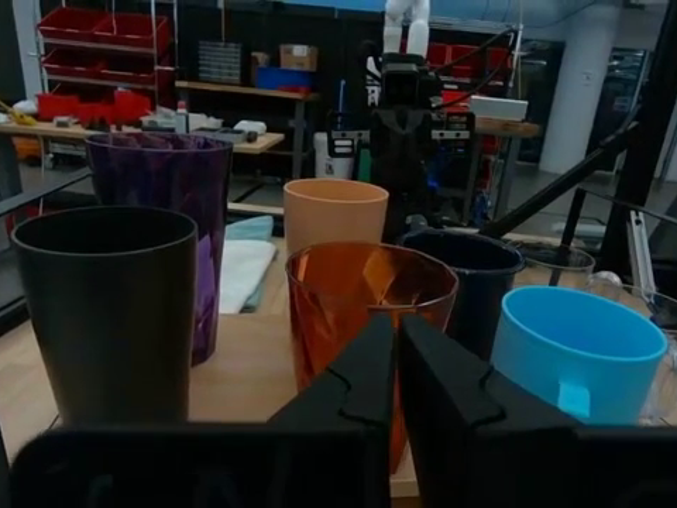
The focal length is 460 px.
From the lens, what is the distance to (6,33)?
528.0 cm

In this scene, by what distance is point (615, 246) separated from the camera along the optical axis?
710mm

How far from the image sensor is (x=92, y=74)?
517.8 centimetres

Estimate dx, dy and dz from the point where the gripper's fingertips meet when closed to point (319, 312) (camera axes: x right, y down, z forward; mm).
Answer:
(-24, 8, 108)

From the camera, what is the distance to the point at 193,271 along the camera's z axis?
0.223 metres

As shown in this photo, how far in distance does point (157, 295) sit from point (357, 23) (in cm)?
574.4

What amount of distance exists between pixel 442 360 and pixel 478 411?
17 mm

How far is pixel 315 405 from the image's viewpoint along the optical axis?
6.3 cm

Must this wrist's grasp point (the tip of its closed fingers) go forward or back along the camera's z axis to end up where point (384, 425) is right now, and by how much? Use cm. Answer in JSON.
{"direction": "back", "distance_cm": 5.1}

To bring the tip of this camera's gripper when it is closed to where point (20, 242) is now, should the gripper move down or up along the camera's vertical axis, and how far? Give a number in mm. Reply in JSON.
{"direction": "up", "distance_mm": 25}

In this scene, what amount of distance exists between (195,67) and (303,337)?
5706mm

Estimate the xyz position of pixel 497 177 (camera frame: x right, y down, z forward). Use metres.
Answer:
(1.401, -0.677, 3.965)

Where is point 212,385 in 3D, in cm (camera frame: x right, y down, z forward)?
(-9.1, 9.5, 33.2)

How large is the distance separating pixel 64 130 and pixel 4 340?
2.280 m

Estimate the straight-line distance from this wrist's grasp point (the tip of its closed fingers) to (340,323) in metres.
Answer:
0.107

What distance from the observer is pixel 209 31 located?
5251mm

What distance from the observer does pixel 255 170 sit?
5373 mm

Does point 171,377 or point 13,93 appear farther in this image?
point 13,93

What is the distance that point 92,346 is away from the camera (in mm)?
200

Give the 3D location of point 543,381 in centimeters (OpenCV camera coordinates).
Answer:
(10.9, 6.8, 23.5)

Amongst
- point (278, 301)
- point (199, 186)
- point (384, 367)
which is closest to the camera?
point (384, 367)

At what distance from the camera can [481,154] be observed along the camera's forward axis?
3683mm

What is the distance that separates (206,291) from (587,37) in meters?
5.962

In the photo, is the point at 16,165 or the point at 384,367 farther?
the point at 16,165

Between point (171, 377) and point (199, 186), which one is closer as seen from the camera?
point (171, 377)

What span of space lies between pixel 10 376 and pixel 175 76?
5477 millimetres

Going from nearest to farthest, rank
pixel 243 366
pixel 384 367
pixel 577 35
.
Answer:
pixel 384 367
pixel 243 366
pixel 577 35
